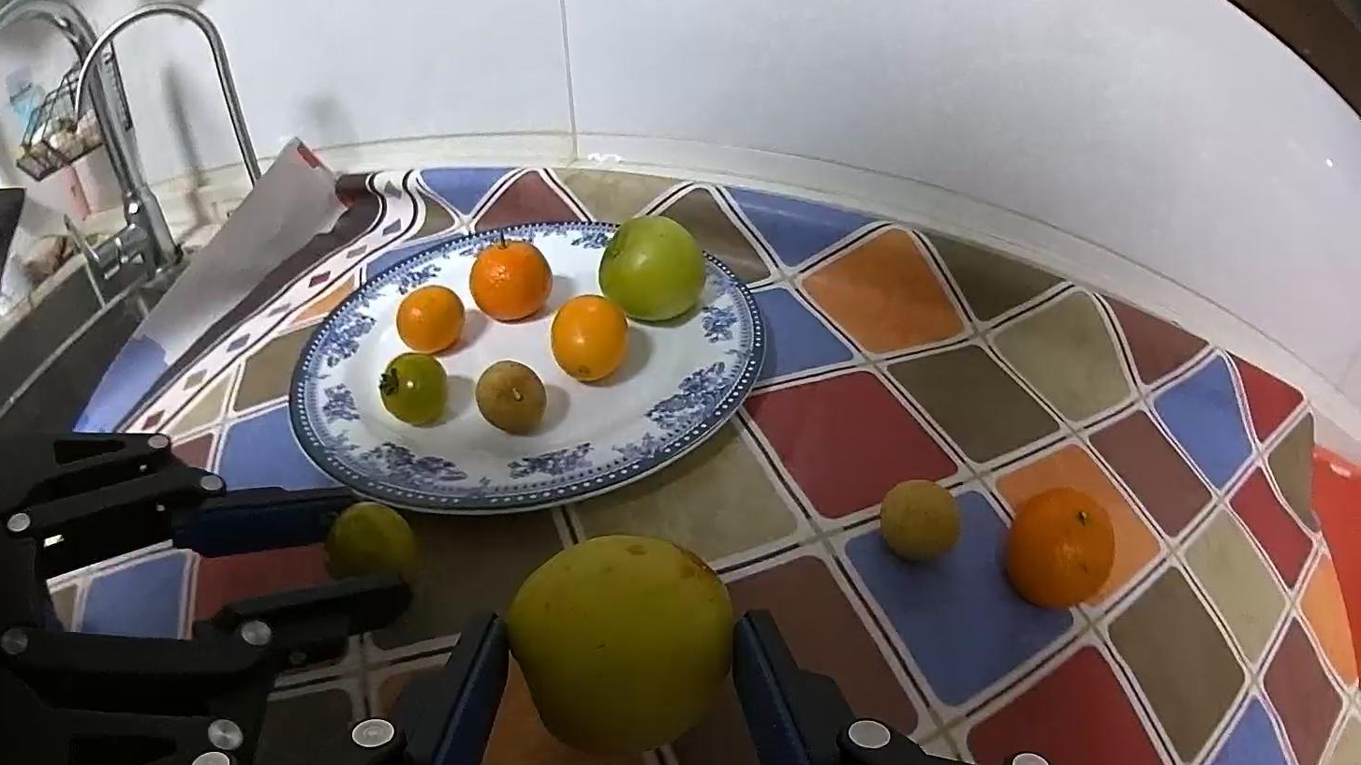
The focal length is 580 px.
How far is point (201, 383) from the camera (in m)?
0.271
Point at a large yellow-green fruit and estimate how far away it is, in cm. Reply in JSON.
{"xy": [622, 643], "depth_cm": 10.2}
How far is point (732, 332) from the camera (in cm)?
24.4
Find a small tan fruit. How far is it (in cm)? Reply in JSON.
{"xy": [919, 519], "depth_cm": 16.4}
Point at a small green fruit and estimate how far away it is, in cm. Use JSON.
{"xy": [371, 540], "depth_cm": 15.0}
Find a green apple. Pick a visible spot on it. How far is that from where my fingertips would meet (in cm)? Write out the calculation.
Where the fingertips would meet: pixel (624, 626), depth: about 12.9 cm
Green apple: pixel (652, 266), depth: about 23.9 cm
Ahead = object depth - fingertip depth = 23.9 - 12.9 = 11.0 cm
Right of the fingertips: about 1.3 cm
Down from the fingertips: about -12.3 cm
Straight-line distance = sqrt(ahead^2 + right^2 + down^2) = sqrt(11.0^2 + 1.3^2 + (-12.3)^2) = 16.6 cm
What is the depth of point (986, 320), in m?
0.252
